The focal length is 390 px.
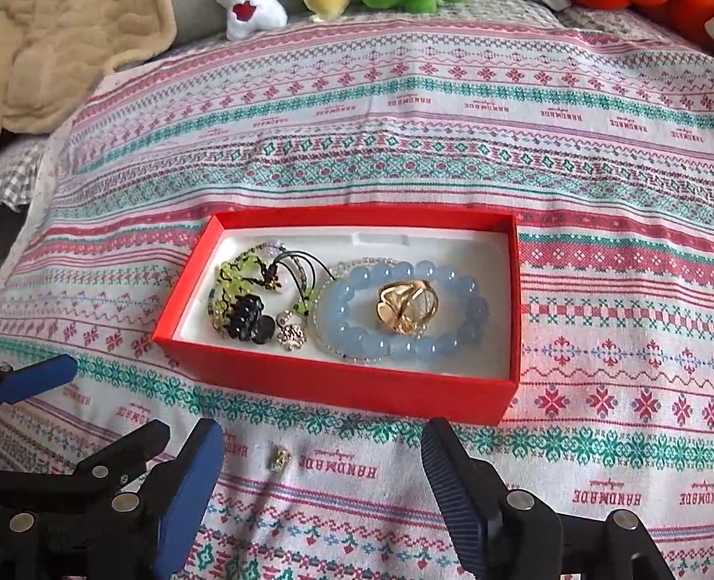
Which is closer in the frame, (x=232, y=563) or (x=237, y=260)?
(x=232, y=563)

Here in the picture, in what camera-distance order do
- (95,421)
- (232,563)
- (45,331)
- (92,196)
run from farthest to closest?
(92,196)
(45,331)
(95,421)
(232,563)

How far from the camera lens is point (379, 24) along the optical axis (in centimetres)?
39.1

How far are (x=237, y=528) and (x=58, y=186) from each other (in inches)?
22.74

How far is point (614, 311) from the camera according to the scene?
19.2 cm

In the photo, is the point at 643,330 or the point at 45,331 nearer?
the point at 643,330

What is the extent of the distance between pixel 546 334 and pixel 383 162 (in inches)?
6.63

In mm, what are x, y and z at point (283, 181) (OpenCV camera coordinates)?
(-59, -90, 304)

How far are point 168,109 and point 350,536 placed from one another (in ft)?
1.700

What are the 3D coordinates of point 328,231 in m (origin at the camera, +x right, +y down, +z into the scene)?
(-0.016, -0.034, 0.219)

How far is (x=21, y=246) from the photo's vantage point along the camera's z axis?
491mm

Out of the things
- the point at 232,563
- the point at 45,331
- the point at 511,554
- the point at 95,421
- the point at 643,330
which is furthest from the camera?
the point at 45,331

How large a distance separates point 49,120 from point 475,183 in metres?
0.992

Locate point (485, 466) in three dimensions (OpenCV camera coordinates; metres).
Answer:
(0.033, 0.043, 0.085)

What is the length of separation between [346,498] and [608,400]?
0.147 m

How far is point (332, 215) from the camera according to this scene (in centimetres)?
21.5

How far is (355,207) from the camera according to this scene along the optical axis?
0.208 m

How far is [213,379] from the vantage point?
215mm

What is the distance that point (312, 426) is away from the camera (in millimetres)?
192

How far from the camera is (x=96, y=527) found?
5.5 centimetres

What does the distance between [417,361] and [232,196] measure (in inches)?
8.36

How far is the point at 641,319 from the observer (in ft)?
0.599

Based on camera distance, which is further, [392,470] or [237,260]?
[237,260]
